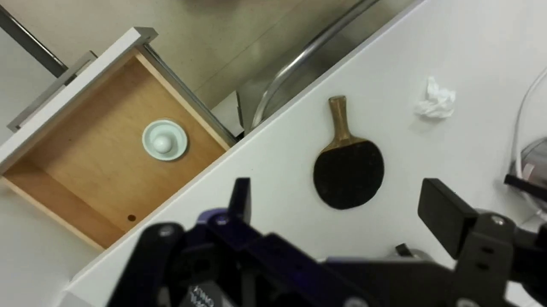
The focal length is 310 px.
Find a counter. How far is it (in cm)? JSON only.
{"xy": [274, 187], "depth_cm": 66.5}
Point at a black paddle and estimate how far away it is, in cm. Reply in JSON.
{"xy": [348, 174], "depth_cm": 65.2}
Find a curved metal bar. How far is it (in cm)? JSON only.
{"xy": [299, 59], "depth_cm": 68.5}
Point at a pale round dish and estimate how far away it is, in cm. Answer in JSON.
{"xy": [181, 142], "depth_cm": 74.6}
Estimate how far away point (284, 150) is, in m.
0.64
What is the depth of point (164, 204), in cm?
66.1
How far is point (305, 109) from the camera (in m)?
0.60
